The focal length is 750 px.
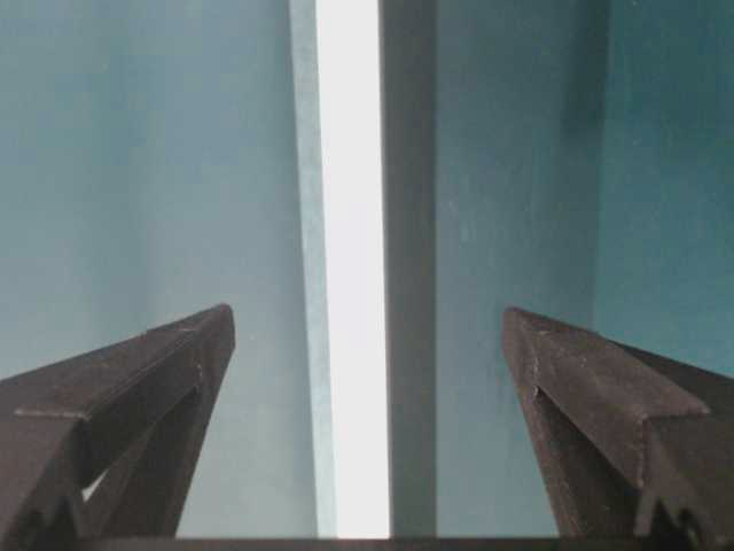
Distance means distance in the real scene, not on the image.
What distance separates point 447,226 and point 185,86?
0.302 ft

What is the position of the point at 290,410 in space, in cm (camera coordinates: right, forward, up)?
(-2.5, 25.6, -4.3)

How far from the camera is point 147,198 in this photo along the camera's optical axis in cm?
23.9

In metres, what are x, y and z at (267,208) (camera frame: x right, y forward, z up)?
(-0.030, 0.237, 0.025)

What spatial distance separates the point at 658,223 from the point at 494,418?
8.1 cm

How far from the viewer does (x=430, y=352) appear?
0.247 meters

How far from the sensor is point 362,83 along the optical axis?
0.225 m

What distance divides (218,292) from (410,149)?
0.256 ft

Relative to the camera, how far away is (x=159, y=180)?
23.8 cm

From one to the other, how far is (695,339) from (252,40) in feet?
0.545

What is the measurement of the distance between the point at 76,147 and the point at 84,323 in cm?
5.9

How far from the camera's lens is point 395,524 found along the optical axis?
0.268 m

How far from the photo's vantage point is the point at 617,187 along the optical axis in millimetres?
227

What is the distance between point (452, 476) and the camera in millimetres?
259

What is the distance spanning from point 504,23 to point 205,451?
172 mm

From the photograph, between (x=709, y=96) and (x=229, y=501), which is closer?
(x=709, y=96)

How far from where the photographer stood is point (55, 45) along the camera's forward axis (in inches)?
8.99

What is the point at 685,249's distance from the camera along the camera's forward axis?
0.229 m

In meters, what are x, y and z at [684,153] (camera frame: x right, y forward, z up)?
(0.096, 0.222, 0.040)
